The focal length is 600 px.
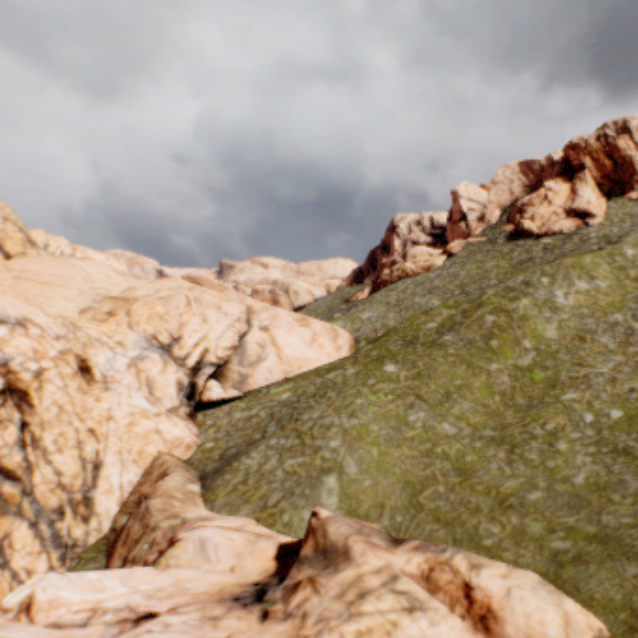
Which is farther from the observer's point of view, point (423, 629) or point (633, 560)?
point (633, 560)

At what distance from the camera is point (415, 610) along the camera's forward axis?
1767 cm

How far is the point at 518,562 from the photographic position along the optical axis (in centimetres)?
2159

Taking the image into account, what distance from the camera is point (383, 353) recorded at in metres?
42.1

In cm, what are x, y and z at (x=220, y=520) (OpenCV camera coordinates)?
(-414, 894, 2673)

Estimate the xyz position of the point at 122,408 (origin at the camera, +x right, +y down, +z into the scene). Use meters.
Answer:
(-10.61, 5.18, 35.57)

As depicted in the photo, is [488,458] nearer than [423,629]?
No

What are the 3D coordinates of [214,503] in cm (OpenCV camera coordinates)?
(-481, 902, 2951)

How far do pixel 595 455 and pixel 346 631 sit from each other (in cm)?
1771

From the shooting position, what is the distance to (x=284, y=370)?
1832 inches

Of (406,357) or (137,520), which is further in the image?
(406,357)

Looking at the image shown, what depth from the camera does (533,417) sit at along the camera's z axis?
33.1 metres

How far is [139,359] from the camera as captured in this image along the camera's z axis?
40.1 meters

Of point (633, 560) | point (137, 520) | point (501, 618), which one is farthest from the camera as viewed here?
point (137, 520)

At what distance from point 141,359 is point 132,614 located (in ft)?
73.4

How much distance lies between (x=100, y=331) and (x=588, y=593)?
31.4 m

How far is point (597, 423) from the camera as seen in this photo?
30945mm

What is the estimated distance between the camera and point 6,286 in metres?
42.7

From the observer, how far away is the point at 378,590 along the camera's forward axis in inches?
719

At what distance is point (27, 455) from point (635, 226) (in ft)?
200

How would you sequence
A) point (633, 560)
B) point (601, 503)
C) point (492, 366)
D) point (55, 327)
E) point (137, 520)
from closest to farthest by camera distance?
point (633, 560) → point (601, 503) → point (137, 520) → point (55, 327) → point (492, 366)

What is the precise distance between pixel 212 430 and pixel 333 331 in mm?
15340

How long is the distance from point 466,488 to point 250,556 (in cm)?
1059
